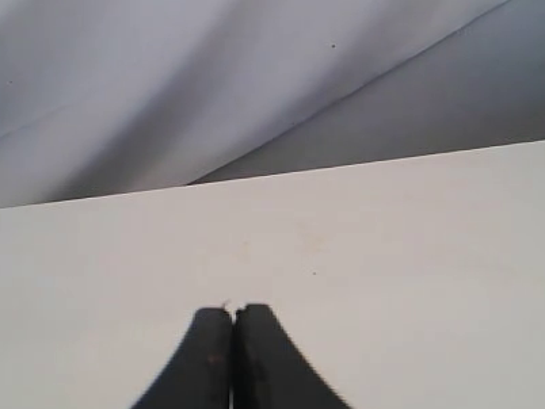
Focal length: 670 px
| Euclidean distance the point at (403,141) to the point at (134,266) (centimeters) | 54.1 |
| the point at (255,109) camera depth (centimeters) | 88.6 |
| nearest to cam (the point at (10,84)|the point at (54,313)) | point at (54,313) |
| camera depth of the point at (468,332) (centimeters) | 42.8 |
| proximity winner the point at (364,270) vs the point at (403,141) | point at (364,270) |
